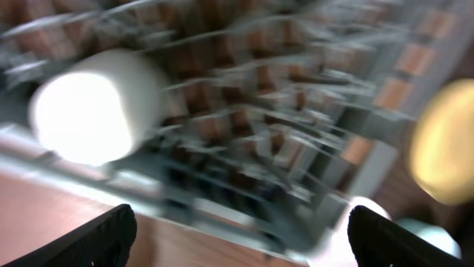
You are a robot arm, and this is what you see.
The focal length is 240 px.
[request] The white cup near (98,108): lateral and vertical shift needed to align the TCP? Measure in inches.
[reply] 3.2 in to the left, then 1.0 in up
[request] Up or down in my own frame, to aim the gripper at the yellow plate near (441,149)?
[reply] down
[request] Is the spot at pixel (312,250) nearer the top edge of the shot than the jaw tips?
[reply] no
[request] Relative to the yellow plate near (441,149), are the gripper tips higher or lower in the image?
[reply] lower
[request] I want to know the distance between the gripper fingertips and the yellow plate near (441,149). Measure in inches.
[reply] 17.3 in
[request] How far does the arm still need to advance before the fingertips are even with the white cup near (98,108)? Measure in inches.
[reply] 2.3 in
